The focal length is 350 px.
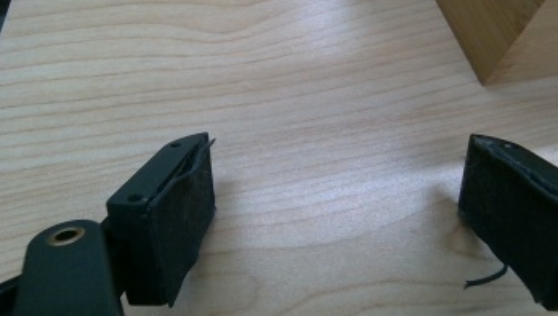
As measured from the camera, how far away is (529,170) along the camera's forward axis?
0.07 meters

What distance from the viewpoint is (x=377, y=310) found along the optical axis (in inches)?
3.65

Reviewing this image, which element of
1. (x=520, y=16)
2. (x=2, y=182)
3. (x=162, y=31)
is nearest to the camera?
(x=520, y=16)

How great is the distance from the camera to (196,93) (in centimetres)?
12.7

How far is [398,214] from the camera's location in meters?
0.10

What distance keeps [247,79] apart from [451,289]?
0.309ft

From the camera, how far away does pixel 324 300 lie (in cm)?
9.5

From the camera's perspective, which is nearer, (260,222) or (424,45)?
(260,222)

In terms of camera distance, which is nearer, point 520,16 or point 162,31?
point 520,16

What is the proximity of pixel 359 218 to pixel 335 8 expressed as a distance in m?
0.09

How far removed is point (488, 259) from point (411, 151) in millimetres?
38

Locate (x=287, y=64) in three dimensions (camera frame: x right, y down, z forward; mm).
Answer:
(3, -35, 129)

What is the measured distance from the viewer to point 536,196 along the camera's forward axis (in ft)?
0.21

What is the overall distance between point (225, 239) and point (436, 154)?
0.236 ft

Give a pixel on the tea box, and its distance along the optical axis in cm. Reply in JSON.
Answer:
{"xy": [517, 13], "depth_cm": 9.5}

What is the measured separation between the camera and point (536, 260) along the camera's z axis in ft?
0.21

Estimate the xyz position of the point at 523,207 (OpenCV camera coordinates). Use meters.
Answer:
(0.049, 0.010, 0.067)

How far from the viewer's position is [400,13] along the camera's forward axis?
136 millimetres
